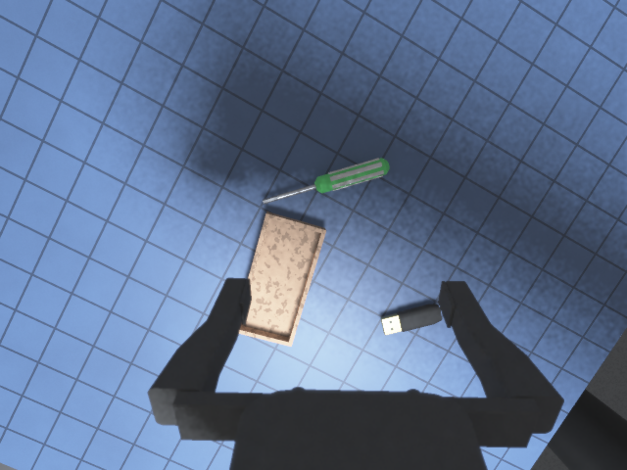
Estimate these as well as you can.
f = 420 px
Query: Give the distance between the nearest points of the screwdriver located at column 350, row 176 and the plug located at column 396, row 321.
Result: About 3.7 in
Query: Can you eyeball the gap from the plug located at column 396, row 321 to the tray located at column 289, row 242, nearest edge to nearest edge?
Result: About 2.2 in
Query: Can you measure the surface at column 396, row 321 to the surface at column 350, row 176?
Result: About 4.1 in
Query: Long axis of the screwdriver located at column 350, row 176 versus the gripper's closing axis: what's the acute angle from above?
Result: About 17°
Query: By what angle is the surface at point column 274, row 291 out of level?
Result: About 0°
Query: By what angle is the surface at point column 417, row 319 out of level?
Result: About 1°
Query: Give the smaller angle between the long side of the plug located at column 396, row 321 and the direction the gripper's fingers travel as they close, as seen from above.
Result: About 14°
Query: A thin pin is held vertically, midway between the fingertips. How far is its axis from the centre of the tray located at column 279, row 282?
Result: About 1.5 in
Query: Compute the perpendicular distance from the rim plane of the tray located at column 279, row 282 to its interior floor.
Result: About 0.3 in
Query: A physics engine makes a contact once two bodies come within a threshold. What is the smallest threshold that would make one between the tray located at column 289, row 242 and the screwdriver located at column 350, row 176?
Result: About 0.2 in
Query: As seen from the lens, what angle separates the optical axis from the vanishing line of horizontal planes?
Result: About 80°
